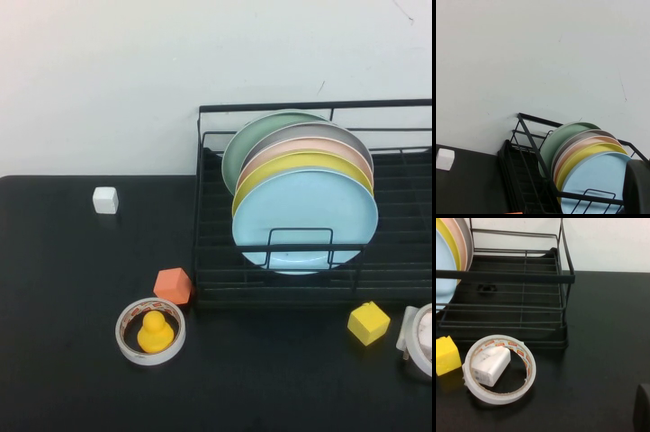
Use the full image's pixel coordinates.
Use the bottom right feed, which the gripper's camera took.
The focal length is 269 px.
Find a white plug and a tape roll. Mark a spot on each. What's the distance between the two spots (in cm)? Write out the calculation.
White plug: at (488, 365), depth ≈ 36.6 cm
Tape roll: at (502, 397), depth ≈ 33.5 cm
Difference in the image plane ≈ 4.2 cm
Depth difference = 36.6 - 33.5 = 3.1 cm
Straight-line distance = √(difference in the image plane² + depth difference²) = √(4.2² + 3.1²) = 5.2 cm
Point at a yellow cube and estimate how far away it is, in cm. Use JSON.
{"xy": [443, 354], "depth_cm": 37.2}
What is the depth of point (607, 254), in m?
0.663
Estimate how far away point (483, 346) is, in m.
0.381
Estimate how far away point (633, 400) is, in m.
0.382
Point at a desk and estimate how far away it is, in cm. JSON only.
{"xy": [620, 343], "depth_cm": 47.0}
